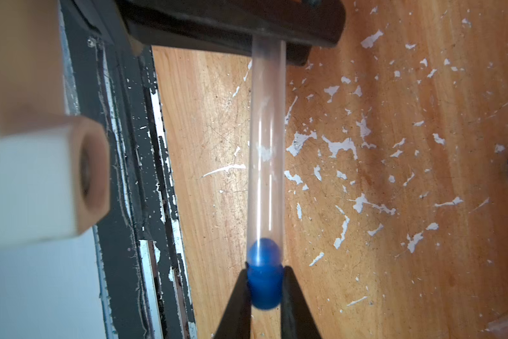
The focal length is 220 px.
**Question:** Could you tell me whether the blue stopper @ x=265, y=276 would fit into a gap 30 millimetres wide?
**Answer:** Yes.

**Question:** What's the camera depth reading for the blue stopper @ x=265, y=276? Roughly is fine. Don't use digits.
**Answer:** Eighty-two millimetres.

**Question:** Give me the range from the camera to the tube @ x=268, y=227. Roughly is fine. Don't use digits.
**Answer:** Eighty-seven millimetres.

